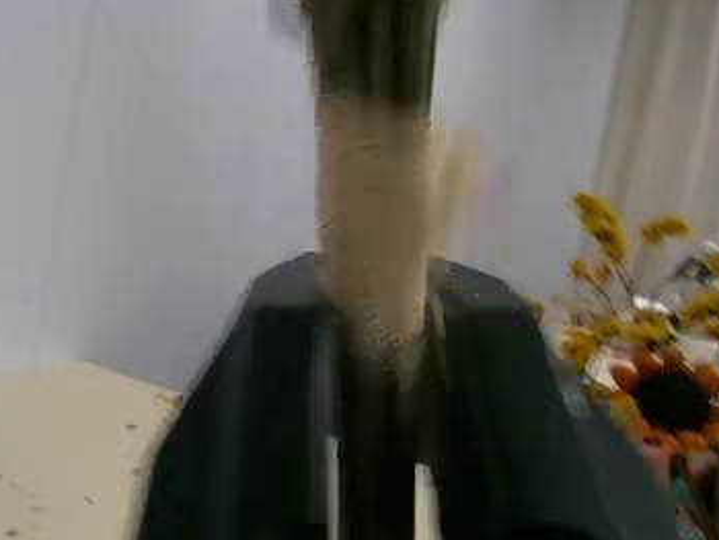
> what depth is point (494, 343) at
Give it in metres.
0.071 metres
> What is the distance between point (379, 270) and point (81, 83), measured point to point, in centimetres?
81.2 centimetres
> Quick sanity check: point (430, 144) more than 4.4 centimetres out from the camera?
yes
